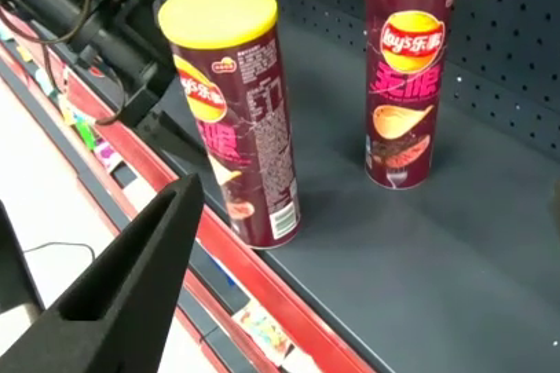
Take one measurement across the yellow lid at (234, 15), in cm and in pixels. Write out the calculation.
Real size ≈ 7.0 cm
Edges: (158, 15), (277, 15)
Size in the image = 277 − 158 = 119 px
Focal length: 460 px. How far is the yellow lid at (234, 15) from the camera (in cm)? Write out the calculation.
Depth = focal length × real size / size in the image = 460 × 7.0 / 119 = 27.1 cm
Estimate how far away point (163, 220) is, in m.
0.10
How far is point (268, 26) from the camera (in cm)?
26.3
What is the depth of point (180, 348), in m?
1.30
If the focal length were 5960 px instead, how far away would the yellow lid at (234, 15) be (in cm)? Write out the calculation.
Depth = focal length × real size / size in the image = 5960 × 7.0 / 119 = 350.6 cm
